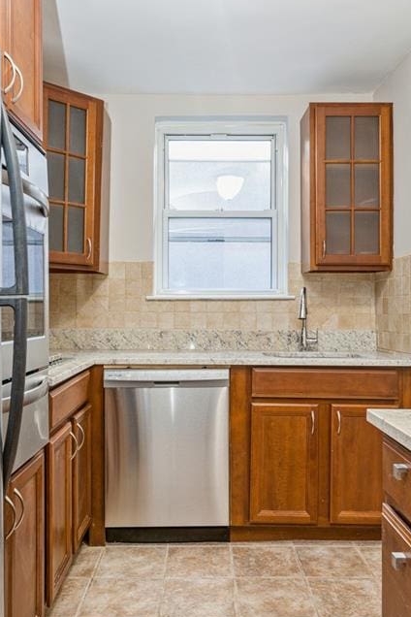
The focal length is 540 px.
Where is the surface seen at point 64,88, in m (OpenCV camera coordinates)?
(-0.77, -1.19, 2.88)

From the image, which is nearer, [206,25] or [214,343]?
[206,25]

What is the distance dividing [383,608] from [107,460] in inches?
60.8

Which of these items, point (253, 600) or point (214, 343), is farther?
point (214, 343)

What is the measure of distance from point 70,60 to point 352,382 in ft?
7.44

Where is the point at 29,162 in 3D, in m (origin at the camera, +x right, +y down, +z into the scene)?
(-0.54, -0.45, 1.65)

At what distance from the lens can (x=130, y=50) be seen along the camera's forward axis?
2.74 meters

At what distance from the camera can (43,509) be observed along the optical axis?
189cm

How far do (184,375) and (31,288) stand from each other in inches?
47.9

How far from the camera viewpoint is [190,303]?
132 inches

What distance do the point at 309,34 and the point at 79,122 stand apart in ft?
4.32

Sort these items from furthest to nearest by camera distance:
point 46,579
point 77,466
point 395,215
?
point 395,215 > point 77,466 > point 46,579

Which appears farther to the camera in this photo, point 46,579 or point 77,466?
point 77,466

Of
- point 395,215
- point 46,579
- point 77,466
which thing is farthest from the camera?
point 395,215

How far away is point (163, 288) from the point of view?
3.42m

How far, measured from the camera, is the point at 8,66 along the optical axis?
1485mm

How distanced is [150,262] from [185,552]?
1657 mm

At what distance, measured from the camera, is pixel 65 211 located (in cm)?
292

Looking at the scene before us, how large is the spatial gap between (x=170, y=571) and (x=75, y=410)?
84cm

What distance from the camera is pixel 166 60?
285cm

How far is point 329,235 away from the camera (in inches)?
121

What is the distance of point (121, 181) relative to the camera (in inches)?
133

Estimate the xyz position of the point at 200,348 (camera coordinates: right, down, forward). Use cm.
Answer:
(-3, 25, 331)
